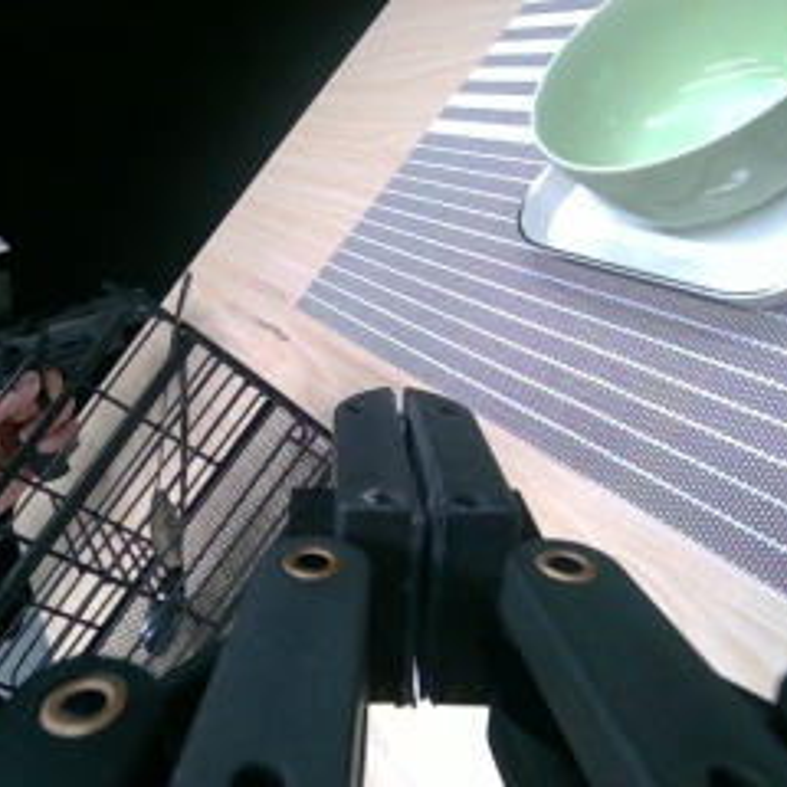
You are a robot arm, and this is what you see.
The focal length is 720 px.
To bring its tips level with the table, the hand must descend 0.177 metres.
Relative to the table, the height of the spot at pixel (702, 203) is 0.035 metres.
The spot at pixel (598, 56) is 0.055 metres above the table.
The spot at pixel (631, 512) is 0.000 metres above the table.
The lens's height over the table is 0.253 metres.
